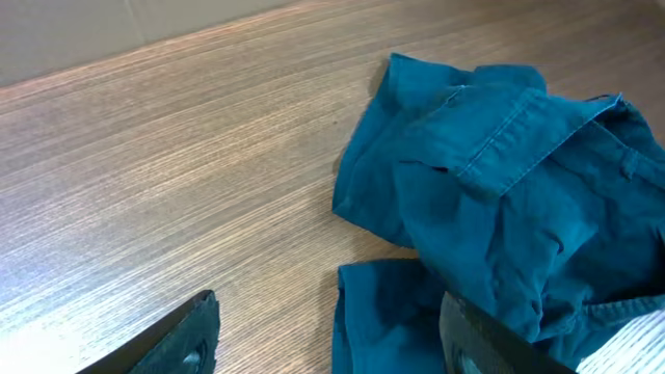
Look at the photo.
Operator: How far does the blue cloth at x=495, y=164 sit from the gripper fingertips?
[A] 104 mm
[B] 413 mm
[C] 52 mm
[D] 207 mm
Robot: [D]
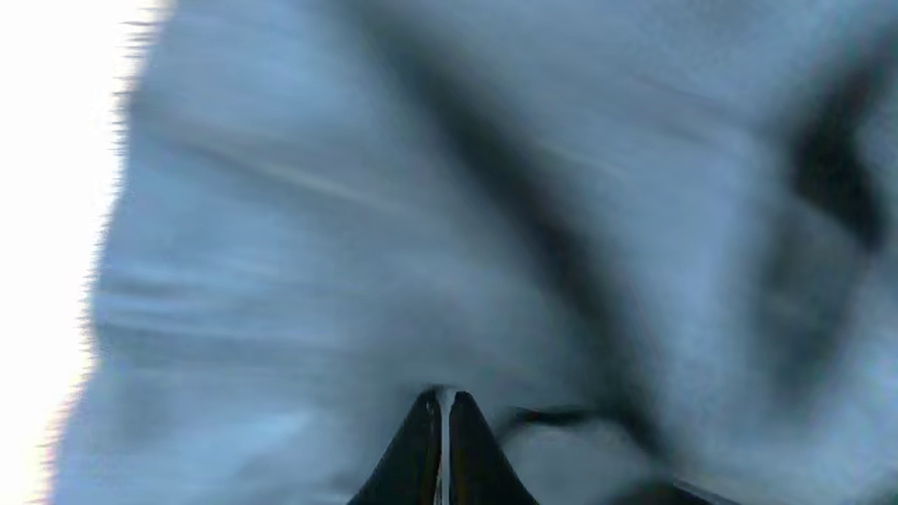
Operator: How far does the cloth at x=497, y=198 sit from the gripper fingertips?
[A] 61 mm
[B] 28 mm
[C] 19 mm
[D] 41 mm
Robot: [A]
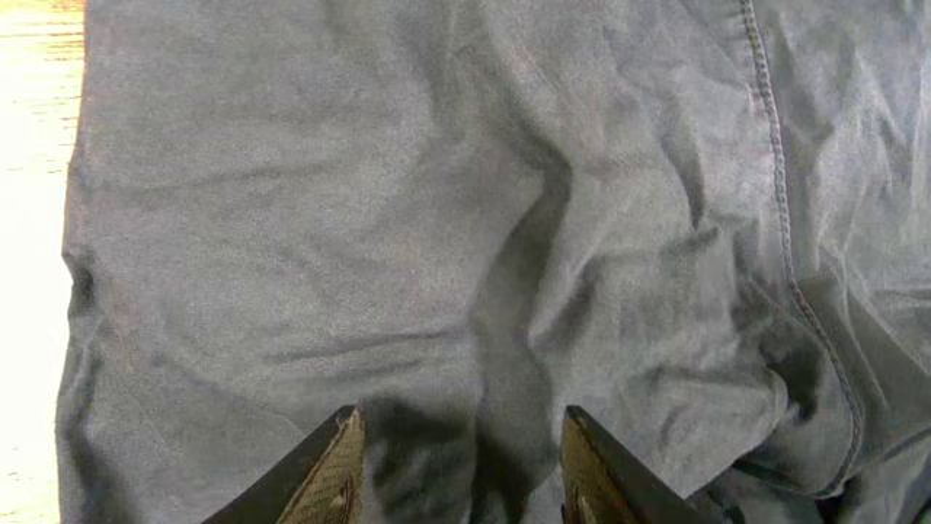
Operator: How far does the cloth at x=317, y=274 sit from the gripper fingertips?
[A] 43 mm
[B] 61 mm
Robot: [B]
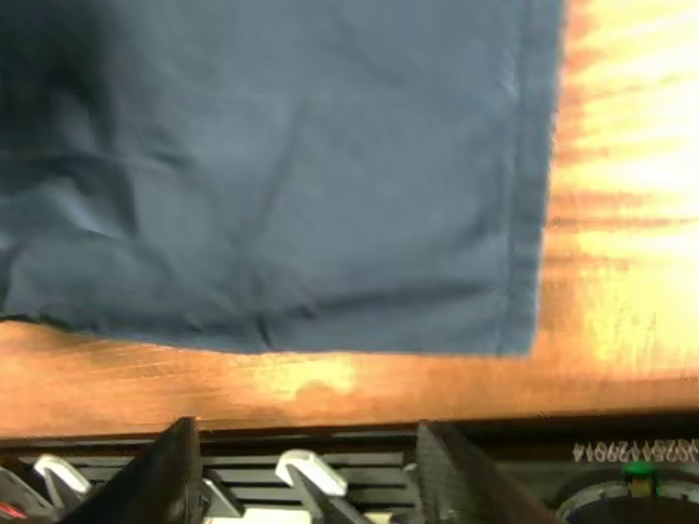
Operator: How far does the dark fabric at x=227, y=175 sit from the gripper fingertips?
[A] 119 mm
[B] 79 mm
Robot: [A]
